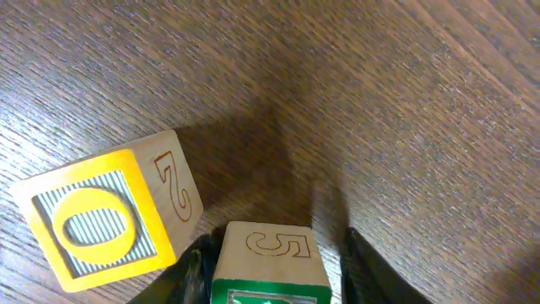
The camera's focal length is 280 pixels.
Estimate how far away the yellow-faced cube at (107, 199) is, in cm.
6.9
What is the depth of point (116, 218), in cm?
6.5
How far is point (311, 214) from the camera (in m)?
0.101
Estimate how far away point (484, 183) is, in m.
0.100
